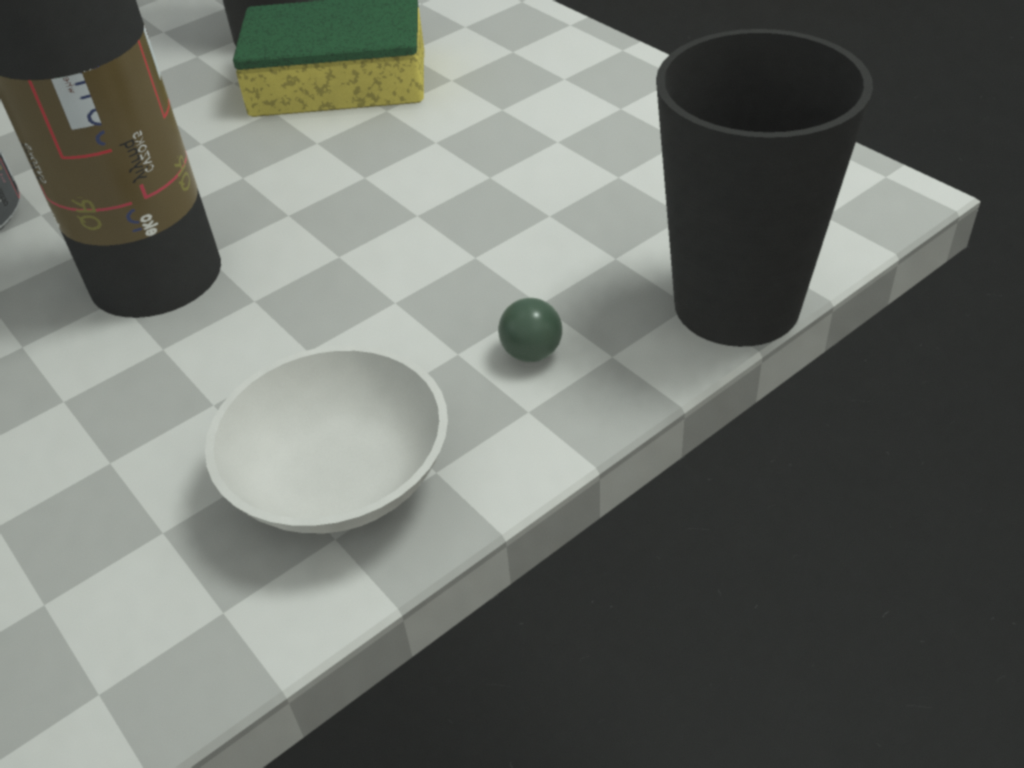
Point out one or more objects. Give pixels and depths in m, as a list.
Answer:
- sponge (330,56): 0.553 m
- ball (530,329): 0.410 m

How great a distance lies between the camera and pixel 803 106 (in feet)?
1.33

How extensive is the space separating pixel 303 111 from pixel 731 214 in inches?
11.45

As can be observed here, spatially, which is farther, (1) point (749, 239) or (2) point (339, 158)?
(2) point (339, 158)

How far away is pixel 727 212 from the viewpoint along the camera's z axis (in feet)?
1.23

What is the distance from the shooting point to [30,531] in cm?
38.3

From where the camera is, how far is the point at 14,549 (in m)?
0.38

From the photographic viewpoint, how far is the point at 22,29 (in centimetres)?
36.9

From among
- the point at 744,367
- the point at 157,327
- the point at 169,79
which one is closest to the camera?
the point at 744,367

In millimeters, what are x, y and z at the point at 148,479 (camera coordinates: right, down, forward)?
(-136, 36, 397)

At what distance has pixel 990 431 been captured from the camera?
133.4cm

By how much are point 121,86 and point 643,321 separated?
8.79 inches

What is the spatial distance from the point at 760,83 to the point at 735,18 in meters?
1.88

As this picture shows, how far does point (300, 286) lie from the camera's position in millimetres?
472

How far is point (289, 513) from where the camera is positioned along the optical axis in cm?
37.3

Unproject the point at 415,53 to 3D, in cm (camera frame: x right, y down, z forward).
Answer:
(-5.1, -17.4, 55.6)

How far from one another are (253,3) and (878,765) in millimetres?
896

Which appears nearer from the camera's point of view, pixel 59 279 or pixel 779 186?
pixel 779 186
